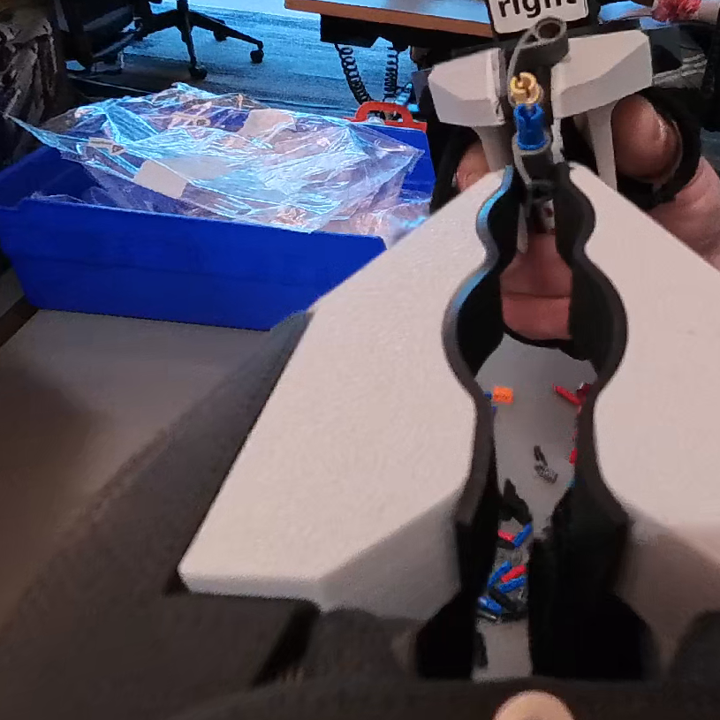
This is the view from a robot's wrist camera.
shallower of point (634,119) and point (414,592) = point (414,592)
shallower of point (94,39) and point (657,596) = point (657,596)
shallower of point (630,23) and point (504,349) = point (630,23)
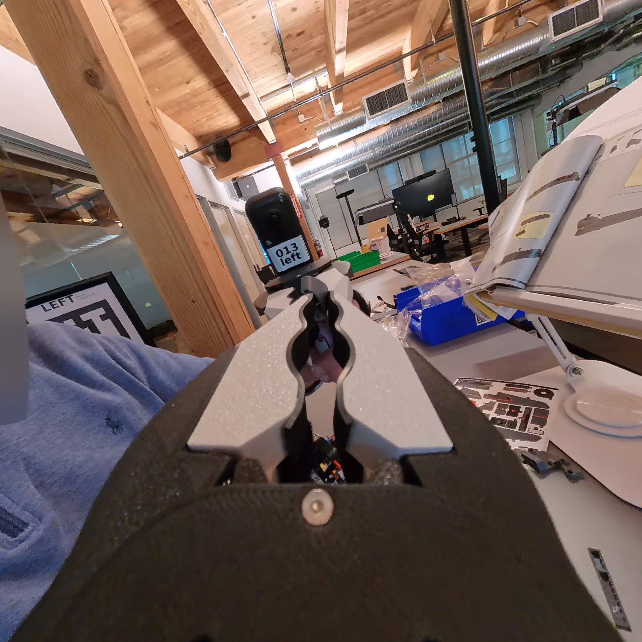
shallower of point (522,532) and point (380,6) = point (522,532)
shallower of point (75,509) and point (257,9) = point (75,509)
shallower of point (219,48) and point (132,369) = point (132,369)
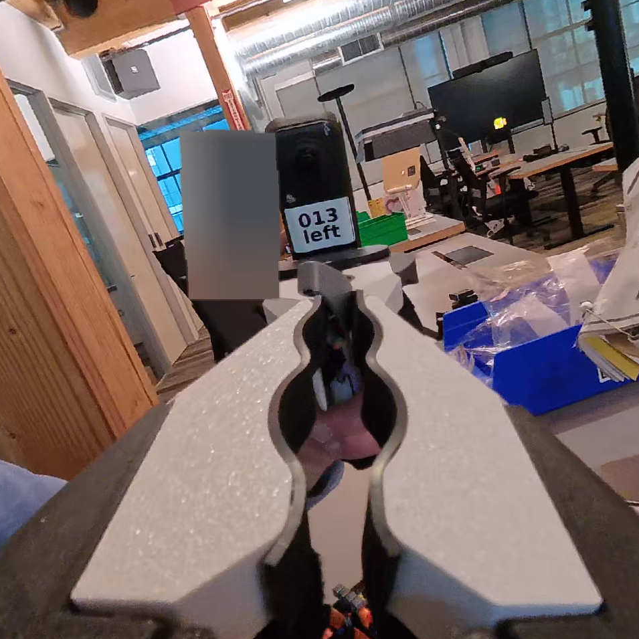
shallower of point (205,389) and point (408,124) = point (205,389)
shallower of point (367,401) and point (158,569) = point (158,569)
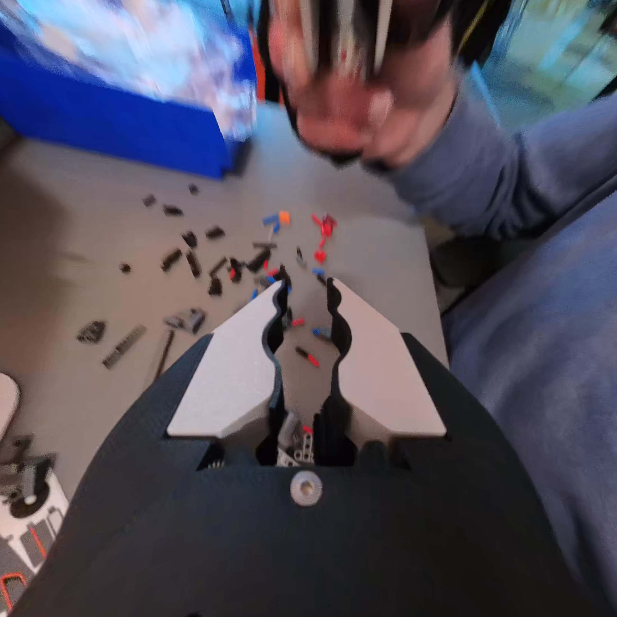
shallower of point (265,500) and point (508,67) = point (265,500)
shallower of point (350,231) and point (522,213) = point (522,213)
